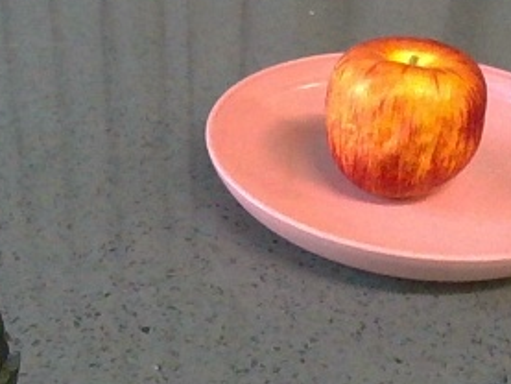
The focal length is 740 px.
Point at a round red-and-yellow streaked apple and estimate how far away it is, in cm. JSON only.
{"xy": [408, 98], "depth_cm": 29.3}
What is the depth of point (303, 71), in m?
0.413
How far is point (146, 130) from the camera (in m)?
0.401
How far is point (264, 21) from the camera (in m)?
0.566
